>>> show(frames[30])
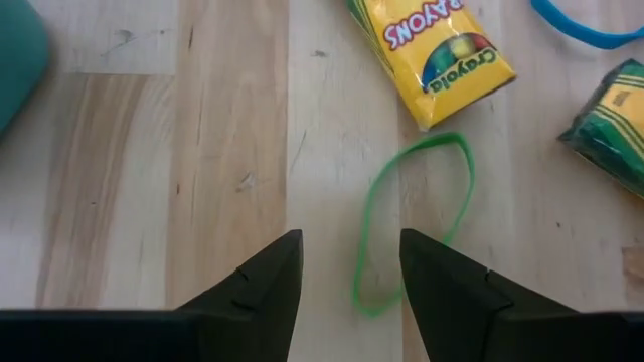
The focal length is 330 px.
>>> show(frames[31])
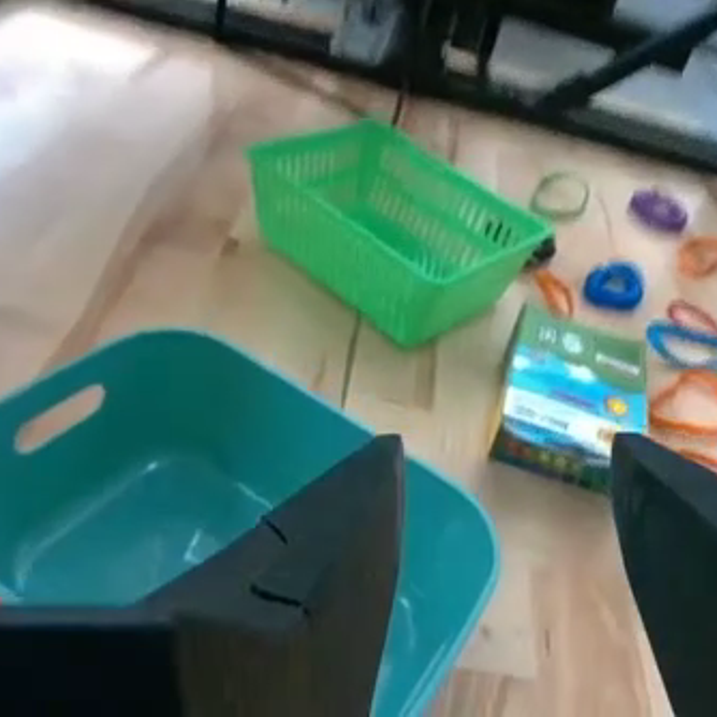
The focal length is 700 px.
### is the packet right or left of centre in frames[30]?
right

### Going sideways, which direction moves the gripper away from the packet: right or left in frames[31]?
left

